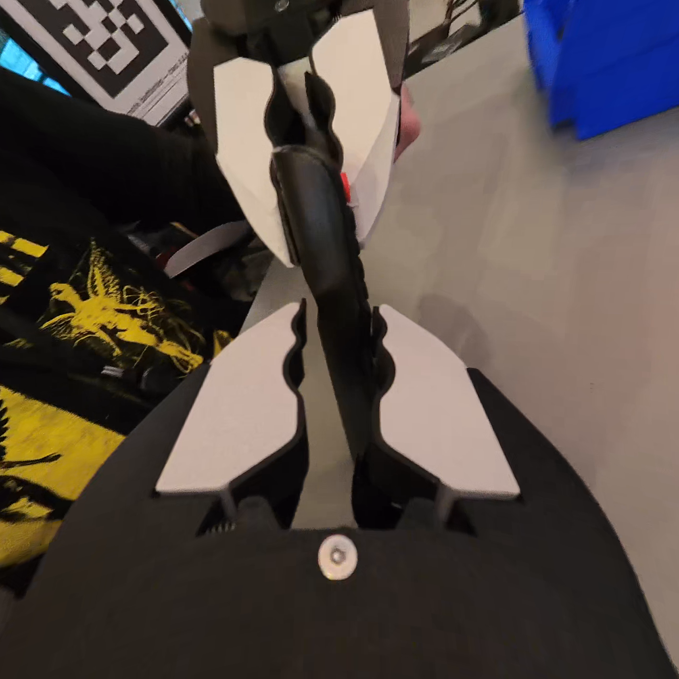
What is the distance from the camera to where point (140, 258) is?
0.372m

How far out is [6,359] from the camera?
256 mm

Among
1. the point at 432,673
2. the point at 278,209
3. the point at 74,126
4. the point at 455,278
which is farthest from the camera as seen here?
the point at 74,126

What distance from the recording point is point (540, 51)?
26.4 cm

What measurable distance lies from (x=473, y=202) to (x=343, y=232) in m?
0.232

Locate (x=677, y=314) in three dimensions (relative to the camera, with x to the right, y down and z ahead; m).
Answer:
(0.173, -0.014, 0.165)

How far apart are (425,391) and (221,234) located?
0.588 m

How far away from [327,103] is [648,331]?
0.192m

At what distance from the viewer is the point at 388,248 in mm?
315

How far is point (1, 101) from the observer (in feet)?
0.936

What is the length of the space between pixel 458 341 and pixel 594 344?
0.073 meters

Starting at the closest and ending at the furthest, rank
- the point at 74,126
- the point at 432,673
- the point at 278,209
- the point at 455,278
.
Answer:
1. the point at 432,673
2. the point at 278,209
3. the point at 455,278
4. the point at 74,126

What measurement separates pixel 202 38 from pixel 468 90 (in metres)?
0.389

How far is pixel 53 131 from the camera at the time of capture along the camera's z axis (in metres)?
0.312

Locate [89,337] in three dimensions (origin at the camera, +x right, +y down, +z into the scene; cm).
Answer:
(-22.8, -0.3, 29.7)

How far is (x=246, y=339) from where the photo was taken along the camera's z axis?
0.341 feet

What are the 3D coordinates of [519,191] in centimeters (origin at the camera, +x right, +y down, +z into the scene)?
(14.9, -12.4, 26.5)

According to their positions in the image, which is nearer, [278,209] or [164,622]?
[164,622]

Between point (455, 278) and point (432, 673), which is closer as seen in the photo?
point (432, 673)

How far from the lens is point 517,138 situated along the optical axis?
302mm

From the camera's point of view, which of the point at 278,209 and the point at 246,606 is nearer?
the point at 246,606

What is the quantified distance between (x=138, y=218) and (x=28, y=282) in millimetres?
168

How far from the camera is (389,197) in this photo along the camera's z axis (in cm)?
36.2
